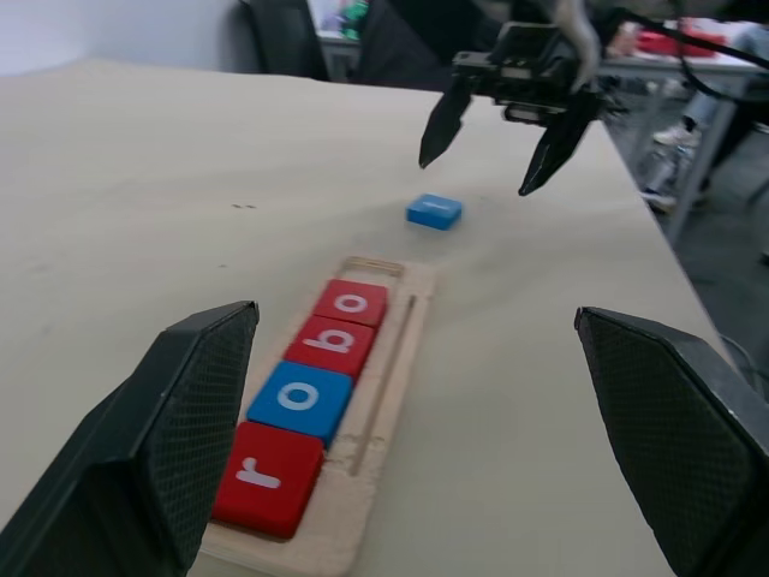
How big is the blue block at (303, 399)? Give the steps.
Real span ≈ 3.2 cm
Edges: (263, 386), (343, 413)
Span in the image = sqrt((343 - 263)^2 + (413 - 386)^2) = 84 px
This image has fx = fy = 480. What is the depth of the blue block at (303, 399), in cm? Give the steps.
Depth = focal length * real span / span in the image = 480 * 3.2 / 84 = 18.3 cm
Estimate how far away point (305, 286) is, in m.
0.260
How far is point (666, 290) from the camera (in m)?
0.277
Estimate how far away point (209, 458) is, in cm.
7.7
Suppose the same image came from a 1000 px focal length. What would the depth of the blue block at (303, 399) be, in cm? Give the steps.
Depth = focal length * real span / span in the image = 1000 * 3.2 / 84 = 38.1 cm
